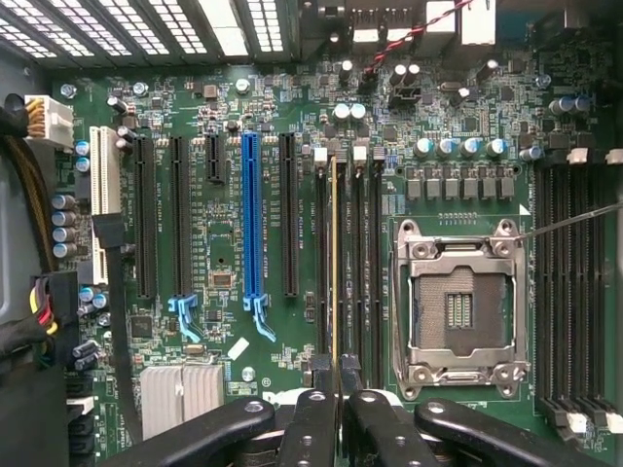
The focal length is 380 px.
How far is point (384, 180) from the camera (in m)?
0.22
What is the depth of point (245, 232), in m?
0.21
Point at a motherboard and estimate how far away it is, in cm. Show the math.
Pixel: (312, 209)
Opposite edges: (58, 256), (614, 251)
Size in the image = sqrt((614 - 58)**2 + (256 - 251)**2) = 556 px
Real size ~ 31.5 cm
Depth = focal length * real size / size in the image = 380 * 31.5 / 556 = 21.5 cm
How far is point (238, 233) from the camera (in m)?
0.22
